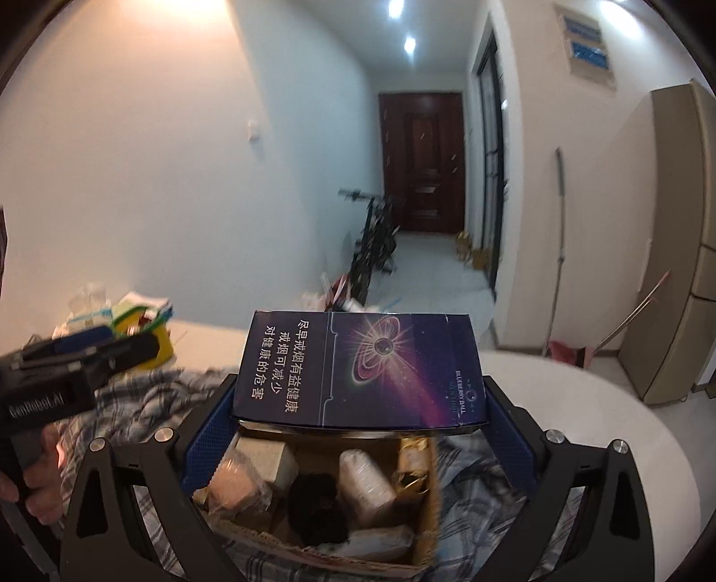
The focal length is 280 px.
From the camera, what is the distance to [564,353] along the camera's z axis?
4.012 feet

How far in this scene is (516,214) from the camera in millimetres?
1208

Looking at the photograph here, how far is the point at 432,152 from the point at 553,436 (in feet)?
13.41

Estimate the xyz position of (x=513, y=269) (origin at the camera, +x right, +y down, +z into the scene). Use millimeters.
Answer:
(840, -161, 1308)

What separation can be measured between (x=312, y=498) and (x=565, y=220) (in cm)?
148.6

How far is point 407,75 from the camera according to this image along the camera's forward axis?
9.594 ft

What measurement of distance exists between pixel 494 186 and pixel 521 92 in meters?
1.35

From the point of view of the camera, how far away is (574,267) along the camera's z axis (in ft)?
3.63

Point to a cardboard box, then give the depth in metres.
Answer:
(427,483), 0.161 metres

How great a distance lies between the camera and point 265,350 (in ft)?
0.34

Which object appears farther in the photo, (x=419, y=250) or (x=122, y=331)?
(x=419, y=250)

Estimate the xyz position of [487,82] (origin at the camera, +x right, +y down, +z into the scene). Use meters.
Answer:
(1.237, -2.052, 1.778)

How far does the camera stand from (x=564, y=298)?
118.6cm

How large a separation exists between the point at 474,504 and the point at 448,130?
410.1 centimetres

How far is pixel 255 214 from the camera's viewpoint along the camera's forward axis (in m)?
1.23

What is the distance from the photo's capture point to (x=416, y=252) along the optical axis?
3332 millimetres

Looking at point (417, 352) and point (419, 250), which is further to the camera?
point (419, 250)

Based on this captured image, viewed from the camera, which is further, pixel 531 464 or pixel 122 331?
pixel 122 331
